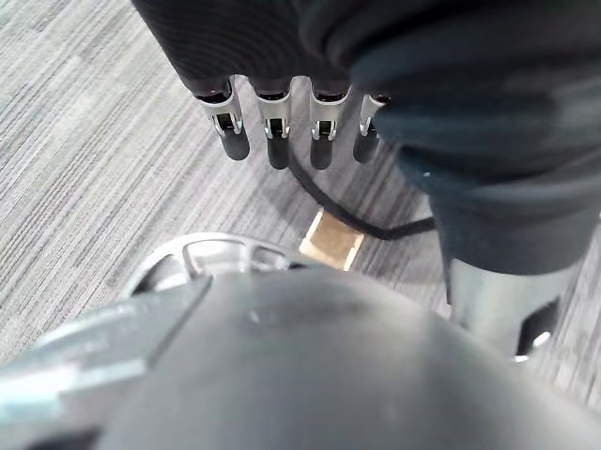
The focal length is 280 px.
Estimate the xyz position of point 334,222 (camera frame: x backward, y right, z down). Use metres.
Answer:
(-0.581, 0.054, -0.022)

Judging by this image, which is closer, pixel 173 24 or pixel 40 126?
pixel 173 24

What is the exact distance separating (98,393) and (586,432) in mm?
243

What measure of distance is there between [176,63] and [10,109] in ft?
2.271

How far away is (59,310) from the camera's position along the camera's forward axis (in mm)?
487

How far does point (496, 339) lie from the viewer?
0.333 feet

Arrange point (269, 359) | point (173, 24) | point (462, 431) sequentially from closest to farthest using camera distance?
point (173, 24) < point (462, 431) < point (269, 359)

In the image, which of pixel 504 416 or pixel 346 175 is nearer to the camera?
pixel 504 416

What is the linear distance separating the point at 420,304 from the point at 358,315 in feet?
1.595

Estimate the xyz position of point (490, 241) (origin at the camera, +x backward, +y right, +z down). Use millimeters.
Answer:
(-71, 45, 2)

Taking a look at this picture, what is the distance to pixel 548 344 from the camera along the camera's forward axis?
0.551 meters

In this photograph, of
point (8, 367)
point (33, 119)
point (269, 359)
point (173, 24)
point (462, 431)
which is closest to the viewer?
point (173, 24)

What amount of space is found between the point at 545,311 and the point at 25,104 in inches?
30.91

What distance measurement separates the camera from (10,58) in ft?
1.721

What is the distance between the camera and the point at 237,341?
0.465 ft

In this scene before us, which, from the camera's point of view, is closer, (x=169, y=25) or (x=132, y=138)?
(x=169, y=25)

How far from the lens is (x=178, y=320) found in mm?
163

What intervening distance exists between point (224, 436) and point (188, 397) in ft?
0.083

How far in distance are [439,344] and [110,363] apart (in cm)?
15.9

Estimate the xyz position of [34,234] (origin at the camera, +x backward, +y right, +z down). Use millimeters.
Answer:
(-498, -483, 3)

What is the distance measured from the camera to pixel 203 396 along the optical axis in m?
0.116

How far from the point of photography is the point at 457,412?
0.339 feet

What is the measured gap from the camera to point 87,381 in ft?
0.430
